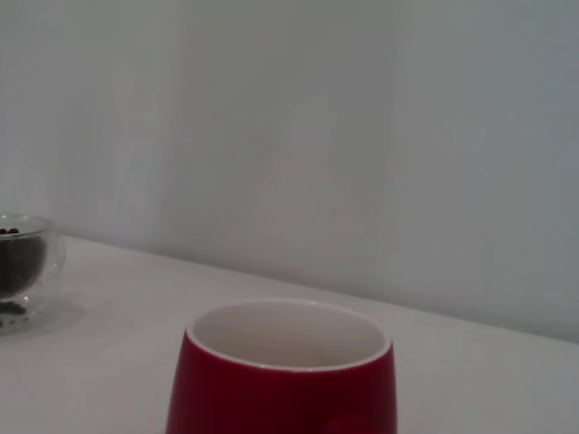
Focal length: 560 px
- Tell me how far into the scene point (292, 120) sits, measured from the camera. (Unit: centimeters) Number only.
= 58.0
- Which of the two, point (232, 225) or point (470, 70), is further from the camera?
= point (232, 225)
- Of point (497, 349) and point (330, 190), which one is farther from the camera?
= point (330, 190)
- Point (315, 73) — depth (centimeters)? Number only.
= 56.5
